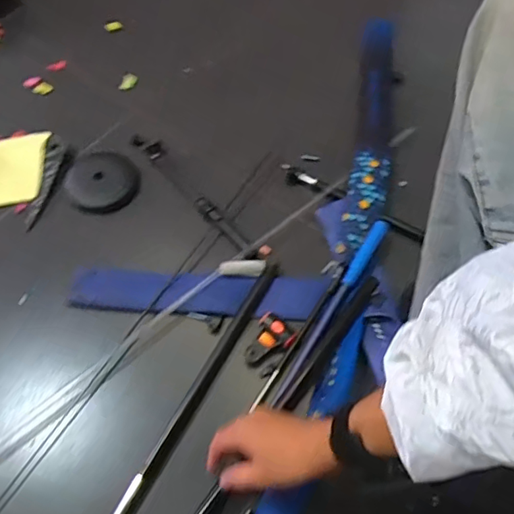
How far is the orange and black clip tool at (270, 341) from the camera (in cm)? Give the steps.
Opposite edges: (282, 319), (250, 368)
Real span across the view: about 7.6 cm
Span in the image = sqrt((282 - 250)^2 + (368 - 319)^2) = 59 px
Focal length: about 520 px
Distance from the camera = focal length * real span / span in the image = 520 * 7.6 / 59 = 67.0 cm
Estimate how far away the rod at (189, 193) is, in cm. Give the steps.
Opposite edges: (137, 134), (246, 247)
Real span across the view: about 24.3 cm
Span in the image = sqrt((246 - 137)^2 + (247 - 134)^2) = 157 px
Distance from the camera = focal length * real span / span in the image = 520 * 24.3 / 157 = 80.5 cm
